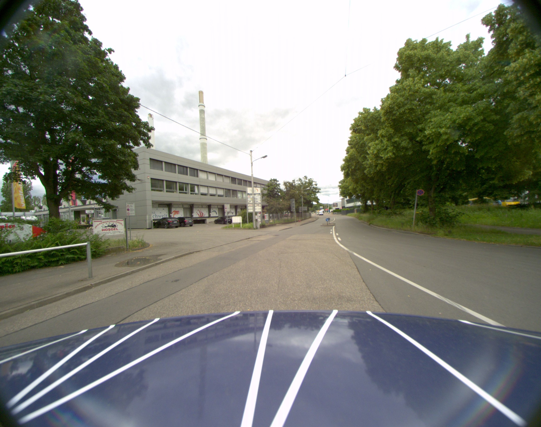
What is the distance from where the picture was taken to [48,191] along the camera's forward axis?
8181mm

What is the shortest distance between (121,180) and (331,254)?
10027 mm

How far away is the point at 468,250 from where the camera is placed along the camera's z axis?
7.55m

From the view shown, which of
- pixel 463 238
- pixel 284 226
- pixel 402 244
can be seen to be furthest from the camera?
pixel 284 226

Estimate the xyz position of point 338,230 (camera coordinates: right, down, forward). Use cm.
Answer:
(648, 148, 1845)

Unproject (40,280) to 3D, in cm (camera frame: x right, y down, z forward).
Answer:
(-682, 191, 561)

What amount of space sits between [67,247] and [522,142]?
18419 millimetres

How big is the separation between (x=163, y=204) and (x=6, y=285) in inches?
1251

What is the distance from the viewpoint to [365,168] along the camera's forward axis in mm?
21108

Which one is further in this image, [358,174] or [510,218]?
[358,174]

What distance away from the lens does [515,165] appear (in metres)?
13.4

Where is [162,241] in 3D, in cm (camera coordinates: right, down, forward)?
(-870, 205, 1518)

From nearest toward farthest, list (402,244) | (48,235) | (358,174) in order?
(48,235) → (402,244) → (358,174)

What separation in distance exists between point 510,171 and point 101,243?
81.4 feet

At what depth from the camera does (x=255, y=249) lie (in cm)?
972

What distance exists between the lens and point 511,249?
7750mm

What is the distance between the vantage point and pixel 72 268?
680 centimetres

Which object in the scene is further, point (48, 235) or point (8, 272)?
point (48, 235)

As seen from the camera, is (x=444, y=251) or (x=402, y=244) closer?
(x=444, y=251)

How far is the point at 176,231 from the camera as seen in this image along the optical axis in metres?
23.8

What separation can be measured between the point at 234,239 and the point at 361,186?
73.2ft

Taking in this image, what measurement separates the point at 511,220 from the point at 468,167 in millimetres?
8765

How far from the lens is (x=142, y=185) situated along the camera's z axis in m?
28.9
